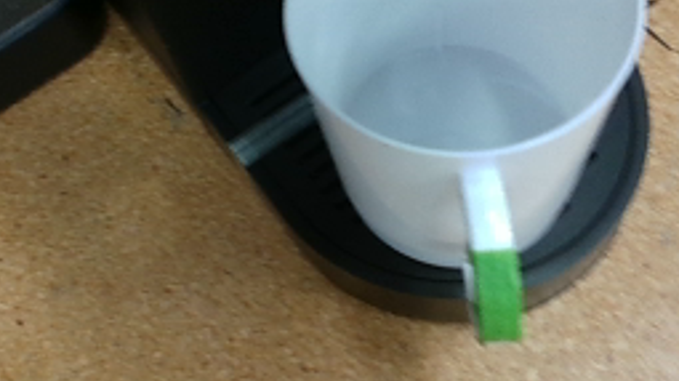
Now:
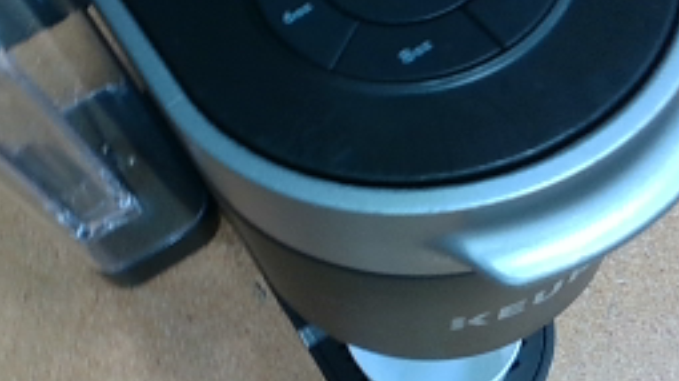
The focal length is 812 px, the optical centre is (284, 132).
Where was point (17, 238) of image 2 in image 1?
out of view
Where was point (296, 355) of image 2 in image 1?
[234, 196]
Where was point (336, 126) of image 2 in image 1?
out of view
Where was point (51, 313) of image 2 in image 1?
out of view
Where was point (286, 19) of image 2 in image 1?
out of view
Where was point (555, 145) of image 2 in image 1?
out of view
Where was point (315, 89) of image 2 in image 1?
out of view
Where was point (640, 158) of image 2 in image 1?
out of view
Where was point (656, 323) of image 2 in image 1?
out of view
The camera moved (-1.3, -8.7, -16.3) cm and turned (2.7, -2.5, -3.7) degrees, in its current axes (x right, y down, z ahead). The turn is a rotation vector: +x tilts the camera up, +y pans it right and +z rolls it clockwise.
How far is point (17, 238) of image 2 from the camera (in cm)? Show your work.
Same point in image 1: out of view, so can't triangulate
Estimated depth ≈ 50.8 cm
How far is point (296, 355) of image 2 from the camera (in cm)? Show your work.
Same point in image 1: (234, 196)
Lens distortion: small
Without the rotation = (234, 196) rotated by (-2.7, 2.5, 3.7) degrees = (264, 232)
Shift in y = 232 - 355 = -123 px
Pixels from centre = 232 - 132 = 100 px
Depth = (focal length × move down - pixels from centre × move ahead) / shift = (812 × (-8.7) - 100 × (-16.3)) / (-123) = (-7064.4 - (-1630)) / (-123) = -5434.4 / (-123) = 44.2 cm
